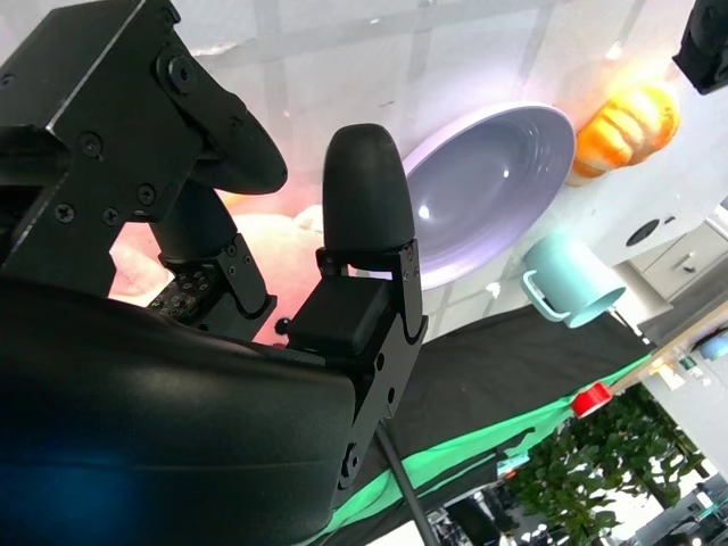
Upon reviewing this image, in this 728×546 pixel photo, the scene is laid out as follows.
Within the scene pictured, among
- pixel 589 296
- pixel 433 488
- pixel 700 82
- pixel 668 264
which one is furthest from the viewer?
pixel 668 264

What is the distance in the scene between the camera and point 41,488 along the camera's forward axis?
0.158 ft

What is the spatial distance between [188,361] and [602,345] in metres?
1.138

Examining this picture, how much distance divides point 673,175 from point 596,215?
4.92 inches

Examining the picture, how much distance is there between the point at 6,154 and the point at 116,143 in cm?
1.7

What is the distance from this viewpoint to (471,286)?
543 mm

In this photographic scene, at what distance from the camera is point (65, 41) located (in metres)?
0.075

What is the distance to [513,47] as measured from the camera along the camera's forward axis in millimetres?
287

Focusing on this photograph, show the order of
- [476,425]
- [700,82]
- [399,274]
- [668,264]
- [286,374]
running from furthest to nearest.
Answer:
1. [668,264]
2. [476,425]
3. [700,82]
4. [399,274]
5. [286,374]

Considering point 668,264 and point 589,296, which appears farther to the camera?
point 668,264

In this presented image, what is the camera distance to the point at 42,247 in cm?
6.1

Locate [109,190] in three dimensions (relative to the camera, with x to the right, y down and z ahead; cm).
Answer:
(-4.1, -1.4, 7.0)

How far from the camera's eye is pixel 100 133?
0.224 feet

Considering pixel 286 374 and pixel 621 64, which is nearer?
pixel 286 374

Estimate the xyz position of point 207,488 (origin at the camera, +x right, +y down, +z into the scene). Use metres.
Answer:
(-0.022, 0.030, 0.062)

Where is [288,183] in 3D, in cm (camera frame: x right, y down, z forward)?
(-5.0, -5.9, 28.6)

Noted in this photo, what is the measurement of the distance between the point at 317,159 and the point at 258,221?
5.4cm

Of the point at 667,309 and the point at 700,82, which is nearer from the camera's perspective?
the point at 700,82

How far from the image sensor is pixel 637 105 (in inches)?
13.84

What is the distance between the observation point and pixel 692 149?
53.8 cm

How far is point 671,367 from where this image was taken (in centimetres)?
201.8

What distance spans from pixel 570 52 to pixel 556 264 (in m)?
0.249
